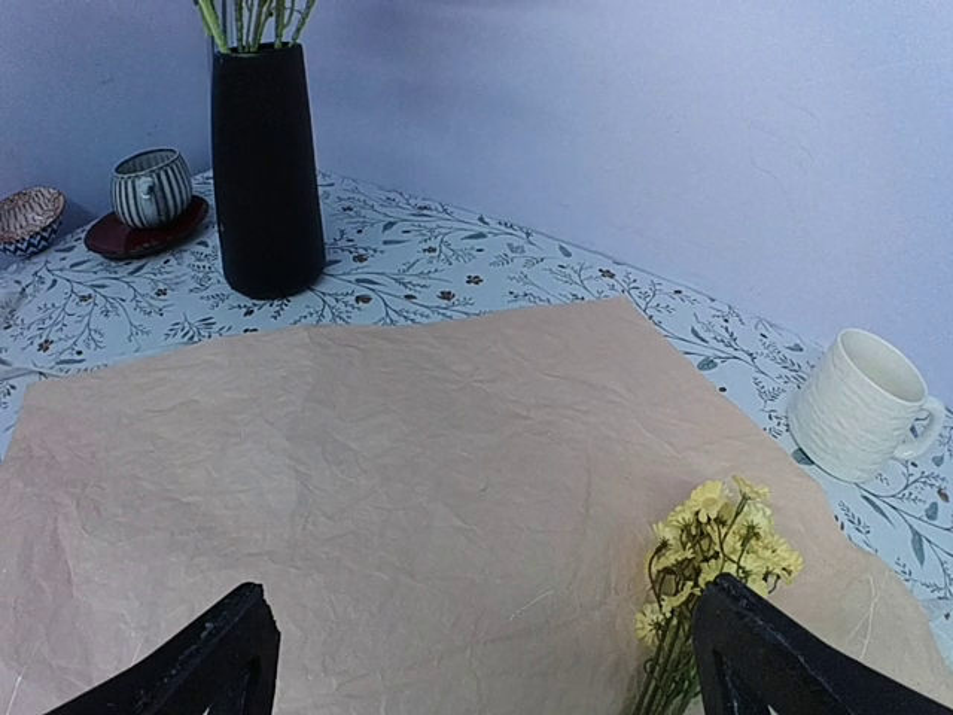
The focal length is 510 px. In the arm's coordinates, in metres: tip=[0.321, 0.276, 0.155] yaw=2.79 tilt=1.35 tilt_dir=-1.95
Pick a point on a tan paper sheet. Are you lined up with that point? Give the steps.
Tan paper sheet: pixel (438, 495)
Where the gripper would land if lowered straight down: below the picture
Offset right in the picture ≈ -0.011 m
Offset up in the picture ≈ 0.134 m
Picture right, in the arm's axes = (cos(yaw), sin(yaw)) = (cos(2.79), sin(2.79)) = (-0.939, 0.344)
Picture up, in the arm's axes = (-sin(yaw), cos(yaw)) = (-0.344, -0.939)
Move = offset right · picture right + offset up · picture up = -0.011 · (-0.939, 0.344) + 0.134 · (-0.344, -0.939) = (-0.036, -0.130) m
New position = tip + move = (0.321, 0.276) + (-0.036, -0.130) = (0.285, 0.146) m
Length of the move = √((-0.036)² + (-0.130)²) = 0.135 m
Lined up (within 0.02 m)? 0.135 ≥ 0.02, so no
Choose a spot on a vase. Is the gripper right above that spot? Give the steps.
Vase: pixel (262, 142)
Where the gripper would land if lowered straight down: below the picture
Offset right in the picture ≈ -0.162 m
Offset up in the picture ≈ 0.325 m
Picture right, in the arm's axes = (cos(yaw), sin(yaw)) = (cos(2.79), sin(2.79)) = (-0.939, 0.344)
Picture up, in the arm's axes = (-sin(yaw), cos(yaw)) = (-0.344, -0.939)
Move = offset right · picture right + offset up · picture up = -0.162 · (-0.939, 0.344) + 0.325 · (-0.344, -0.939) = (0.040, -0.361) m
New position = tip + move = (0.321, 0.276) + (0.040, -0.361) = (0.361, -0.085) m
Length of the move = √(0.040² + (-0.361)²) = 0.363 m
Lined up (within 0.02 m)? 0.363 ≥ 0.02, so no
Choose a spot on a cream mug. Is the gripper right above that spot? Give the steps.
Cream mug: pixel (852, 416)
Where the gripper would land if lowered straight down: below the picture
Offset right in the picture ≈ 0.279 m
Offset up in the picture ≈ 0.160 m
Picture right, in the arm's axes = (cos(yaw), sin(yaw)) = (cos(2.79), sin(2.79)) = (-0.939, 0.344)
Picture up, in the arm's axes = (-sin(yaw), cos(yaw)) = (-0.344, -0.939)
Move = offset right · picture right + offset up · picture up = 0.279 · (-0.939, 0.344) + 0.160 · (-0.344, -0.939) = (-0.317, -0.054) m
New position = tip + move = (0.321, 0.276) + (-0.317, -0.054) = (0.004, 0.222) m
Length of the move = √((-0.317)² + (-0.054)²) = 0.322 m
Lined up (within 0.02 m)? 0.322 ≥ 0.02, so no
